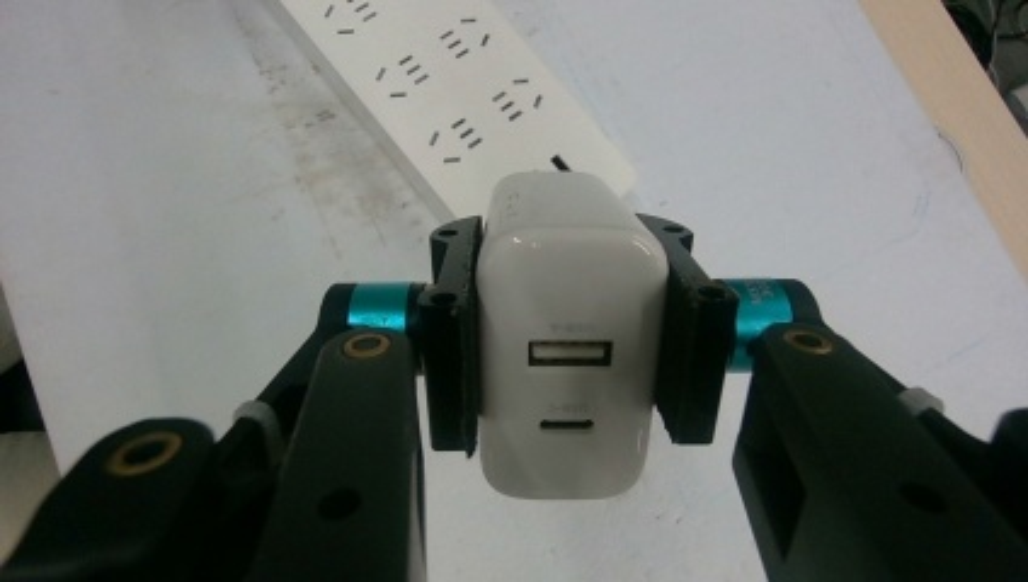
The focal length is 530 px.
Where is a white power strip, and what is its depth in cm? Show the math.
Position in the image: (430, 66)
Edge pixels: (388, 147), (520, 36)
Span in pixels = √((520 − 388)² + (147 − 36)²) = 172 px
Real span ≈ 8.9 cm
Distance = focal length × real span / span in pixels = 530 × 8.9 / 172 = 27.4 cm
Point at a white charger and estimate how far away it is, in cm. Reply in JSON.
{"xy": [573, 260], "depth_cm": 8.2}
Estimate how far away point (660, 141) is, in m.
0.301
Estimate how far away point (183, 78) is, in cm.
27.1
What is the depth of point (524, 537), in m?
0.247
